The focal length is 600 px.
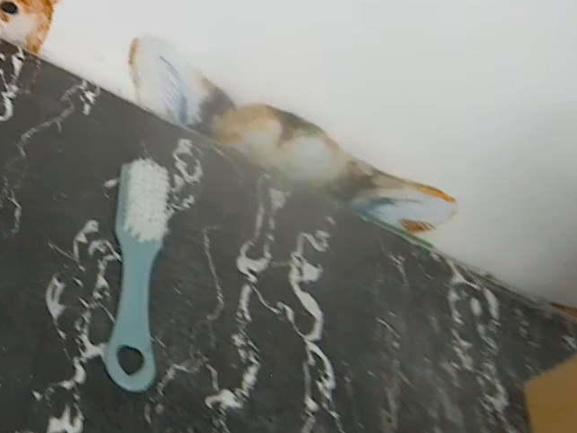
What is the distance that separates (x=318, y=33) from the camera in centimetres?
48.2

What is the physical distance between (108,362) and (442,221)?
1.100 feet

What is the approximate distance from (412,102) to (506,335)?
17.6 centimetres

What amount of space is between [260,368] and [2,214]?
0.617 feet

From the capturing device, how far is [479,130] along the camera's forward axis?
532 millimetres

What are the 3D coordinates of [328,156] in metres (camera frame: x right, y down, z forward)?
(0.028, -0.049, 0.555)

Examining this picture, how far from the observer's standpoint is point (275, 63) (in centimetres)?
49.9

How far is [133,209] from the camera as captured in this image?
407 millimetres

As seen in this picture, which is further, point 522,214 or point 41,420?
point 522,214

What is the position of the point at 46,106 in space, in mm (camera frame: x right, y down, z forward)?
(-180, -78, 435)

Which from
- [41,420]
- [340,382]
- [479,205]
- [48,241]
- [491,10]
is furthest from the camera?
[479,205]

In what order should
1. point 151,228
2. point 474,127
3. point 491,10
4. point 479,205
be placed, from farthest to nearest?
point 479,205 → point 474,127 → point 491,10 → point 151,228

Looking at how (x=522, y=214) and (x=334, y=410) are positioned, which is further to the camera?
(x=522, y=214)

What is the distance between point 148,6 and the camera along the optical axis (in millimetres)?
467

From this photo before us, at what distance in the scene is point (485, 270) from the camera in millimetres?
624

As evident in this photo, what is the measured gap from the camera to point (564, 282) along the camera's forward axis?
0.62 m

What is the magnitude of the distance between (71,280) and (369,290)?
23.1cm

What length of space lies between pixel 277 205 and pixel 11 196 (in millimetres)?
216

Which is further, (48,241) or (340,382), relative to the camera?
(340,382)

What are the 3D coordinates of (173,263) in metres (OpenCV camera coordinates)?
(-0.077, 0.031, 0.421)

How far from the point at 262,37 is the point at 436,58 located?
120 mm

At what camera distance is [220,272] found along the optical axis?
437 mm

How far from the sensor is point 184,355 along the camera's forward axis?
38.4 centimetres
